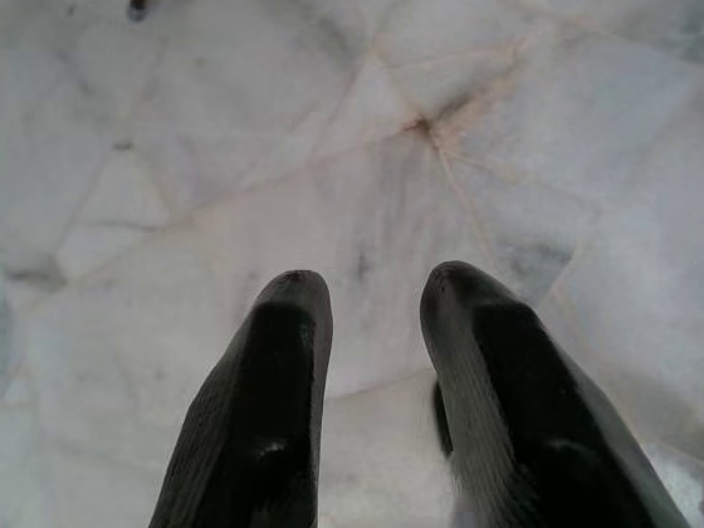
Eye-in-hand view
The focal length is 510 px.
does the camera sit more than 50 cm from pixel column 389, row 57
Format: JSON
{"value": true}

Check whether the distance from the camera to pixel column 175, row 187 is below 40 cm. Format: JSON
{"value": false}

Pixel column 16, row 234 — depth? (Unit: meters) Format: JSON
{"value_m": 0.820}

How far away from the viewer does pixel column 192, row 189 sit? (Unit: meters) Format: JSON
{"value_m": 0.776}

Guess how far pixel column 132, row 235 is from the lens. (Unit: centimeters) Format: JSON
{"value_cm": 78.5}

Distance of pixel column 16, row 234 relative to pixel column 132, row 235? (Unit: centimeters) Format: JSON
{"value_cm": 21.3}

